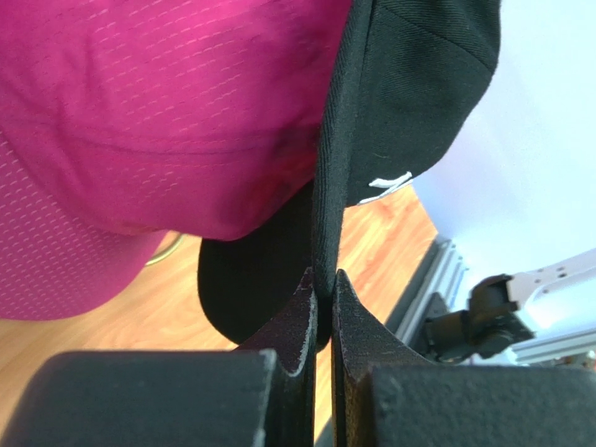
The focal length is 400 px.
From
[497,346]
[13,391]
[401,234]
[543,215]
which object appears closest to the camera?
[13,391]

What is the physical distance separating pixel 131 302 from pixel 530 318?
1.448 ft

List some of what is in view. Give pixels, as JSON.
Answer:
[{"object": "magenta cap", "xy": [112, 140]}]

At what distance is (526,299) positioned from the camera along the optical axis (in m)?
0.465

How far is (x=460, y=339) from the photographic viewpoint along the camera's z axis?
53.6 cm

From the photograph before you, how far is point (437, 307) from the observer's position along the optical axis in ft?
2.110

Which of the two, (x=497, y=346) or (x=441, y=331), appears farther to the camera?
(x=441, y=331)

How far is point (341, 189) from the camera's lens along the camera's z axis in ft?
0.399

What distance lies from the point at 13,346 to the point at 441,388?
0.931 feet

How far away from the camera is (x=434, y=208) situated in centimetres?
83.1

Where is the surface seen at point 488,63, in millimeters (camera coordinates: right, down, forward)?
(73, -61, 148)

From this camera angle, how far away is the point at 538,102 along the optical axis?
675mm

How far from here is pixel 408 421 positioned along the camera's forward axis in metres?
0.030

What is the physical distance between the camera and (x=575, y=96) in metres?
0.647

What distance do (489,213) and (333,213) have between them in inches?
30.17

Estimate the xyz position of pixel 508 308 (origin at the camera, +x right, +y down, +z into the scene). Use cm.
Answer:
(25.9, 10.5, 47.4)

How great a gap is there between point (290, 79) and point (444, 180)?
711 millimetres

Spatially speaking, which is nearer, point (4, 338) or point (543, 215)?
point (4, 338)
